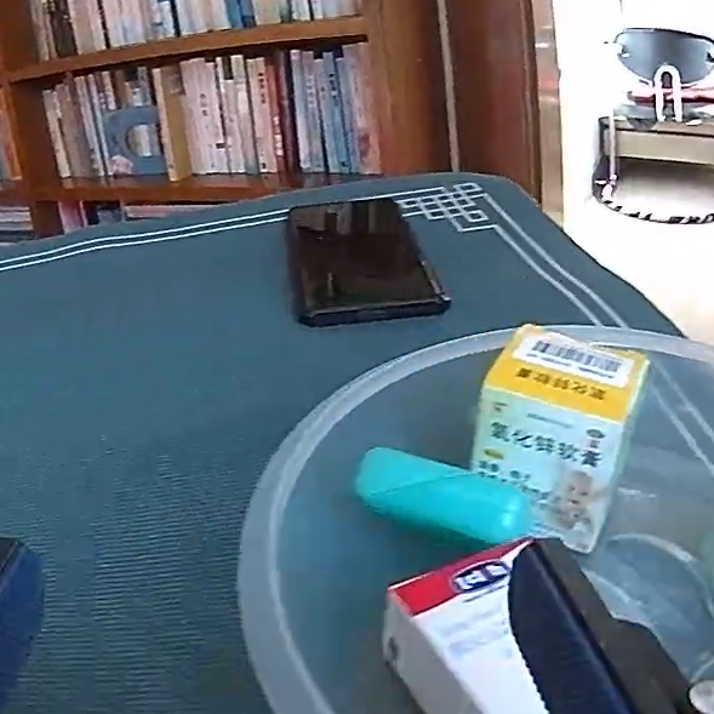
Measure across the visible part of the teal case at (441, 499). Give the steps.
Real span ≈ 5.1 cm
Opposite edges: (356, 474), (534, 526)
Span in the image = √((534 - 356)² + (526 - 474)²) = 185 px
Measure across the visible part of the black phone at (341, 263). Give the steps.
Real span ≈ 7.6 cm
Opposite edges: (288, 269), (423, 255)
Span in the image = √((423 - 288)² + (269 - 255)²) = 136 px
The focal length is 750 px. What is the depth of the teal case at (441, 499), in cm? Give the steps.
Depth = focal length × real span / span in the image = 750 × 5.1 / 185 = 20.7 cm
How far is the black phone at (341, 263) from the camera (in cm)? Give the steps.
Depth = focal length × real span / span in the image = 750 × 7.6 / 136 = 41.9 cm
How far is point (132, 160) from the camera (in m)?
1.35
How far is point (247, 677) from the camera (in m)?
0.20
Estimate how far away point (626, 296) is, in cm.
35.6
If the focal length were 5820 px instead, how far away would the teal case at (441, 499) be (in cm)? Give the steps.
Depth = focal length × real span / span in the image = 5820 × 5.1 / 185 = 160.4 cm
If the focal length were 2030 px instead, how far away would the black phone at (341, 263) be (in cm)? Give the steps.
Depth = focal length × real span / span in the image = 2030 × 7.6 / 136 = 113.4 cm
